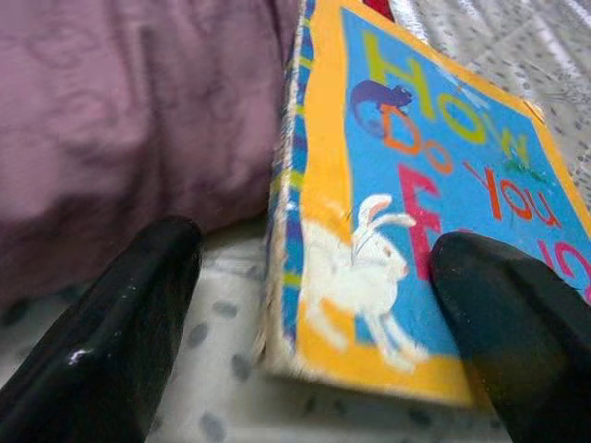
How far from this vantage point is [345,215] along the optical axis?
100mm

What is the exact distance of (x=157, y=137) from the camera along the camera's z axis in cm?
8.6

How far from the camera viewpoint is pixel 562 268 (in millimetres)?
144

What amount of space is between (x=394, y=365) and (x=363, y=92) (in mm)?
97

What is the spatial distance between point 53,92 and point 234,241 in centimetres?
6.7

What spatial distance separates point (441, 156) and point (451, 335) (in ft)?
0.242

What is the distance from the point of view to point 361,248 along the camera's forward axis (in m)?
0.096

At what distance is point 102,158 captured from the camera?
76 millimetres

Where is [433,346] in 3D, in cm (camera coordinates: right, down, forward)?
(3.2, 3.0, 8.9)

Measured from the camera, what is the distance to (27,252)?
7.2cm

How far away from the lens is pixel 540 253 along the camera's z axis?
5.59 inches

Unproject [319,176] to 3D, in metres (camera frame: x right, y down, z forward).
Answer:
(0.006, -0.012, 0.102)

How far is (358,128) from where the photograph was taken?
4.88 inches

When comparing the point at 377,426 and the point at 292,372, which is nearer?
the point at 292,372

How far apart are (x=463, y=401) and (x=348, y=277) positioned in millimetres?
37

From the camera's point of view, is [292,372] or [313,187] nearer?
[292,372]

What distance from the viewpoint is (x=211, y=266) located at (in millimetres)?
121

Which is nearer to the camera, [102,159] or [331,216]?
[102,159]

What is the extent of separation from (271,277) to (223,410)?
0.045 meters

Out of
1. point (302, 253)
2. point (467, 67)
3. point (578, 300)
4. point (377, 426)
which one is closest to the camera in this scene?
point (578, 300)

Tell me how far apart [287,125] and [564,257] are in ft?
0.406

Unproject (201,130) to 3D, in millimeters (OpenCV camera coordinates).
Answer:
(-25, -23, 97)

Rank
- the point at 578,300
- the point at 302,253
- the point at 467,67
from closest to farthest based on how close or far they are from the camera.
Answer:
1. the point at 578,300
2. the point at 302,253
3. the point at 467,67
